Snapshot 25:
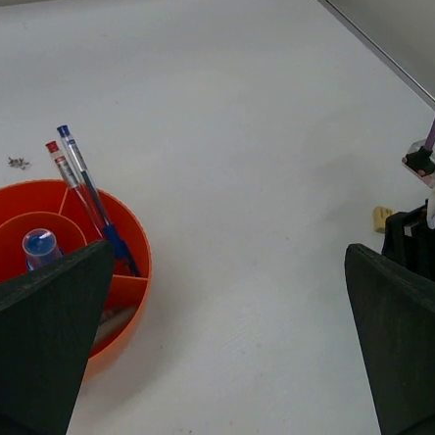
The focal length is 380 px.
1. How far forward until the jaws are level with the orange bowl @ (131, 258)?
8.2 centimetres
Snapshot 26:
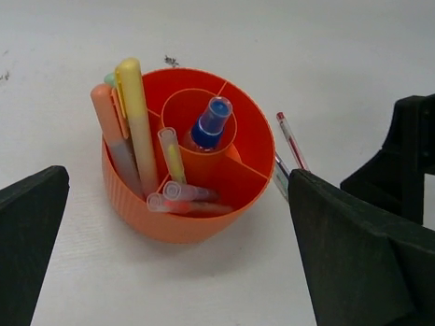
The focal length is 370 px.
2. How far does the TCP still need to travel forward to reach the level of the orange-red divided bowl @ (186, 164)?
7.6 centimetres
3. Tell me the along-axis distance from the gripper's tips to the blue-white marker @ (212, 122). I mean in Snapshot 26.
8.4 centimetres
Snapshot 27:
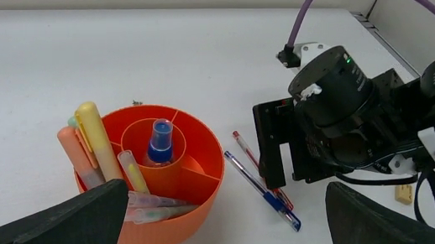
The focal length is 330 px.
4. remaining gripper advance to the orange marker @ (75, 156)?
9.7 centimetres
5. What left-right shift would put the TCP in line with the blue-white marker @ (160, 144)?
Left 6.1 centimetres
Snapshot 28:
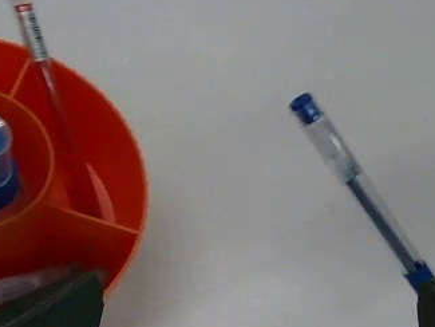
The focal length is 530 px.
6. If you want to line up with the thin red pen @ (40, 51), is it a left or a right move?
Left
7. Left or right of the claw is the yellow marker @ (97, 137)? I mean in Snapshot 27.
Left
